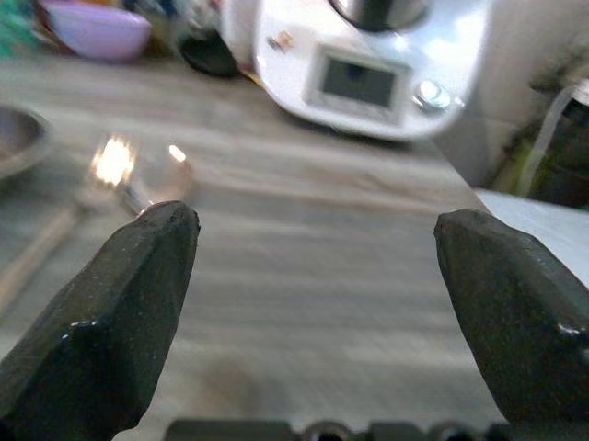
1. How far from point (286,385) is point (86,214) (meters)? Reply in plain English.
It's about 0.164 m.
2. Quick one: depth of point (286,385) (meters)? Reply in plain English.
It's roughly 0.160 m from the lens.
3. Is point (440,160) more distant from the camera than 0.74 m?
no
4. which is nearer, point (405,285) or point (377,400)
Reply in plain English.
Point (377,400), it seems.
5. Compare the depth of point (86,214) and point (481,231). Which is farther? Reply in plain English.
Point (86,214) is more distant.
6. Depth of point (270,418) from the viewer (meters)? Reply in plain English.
0.146 m from the camera.
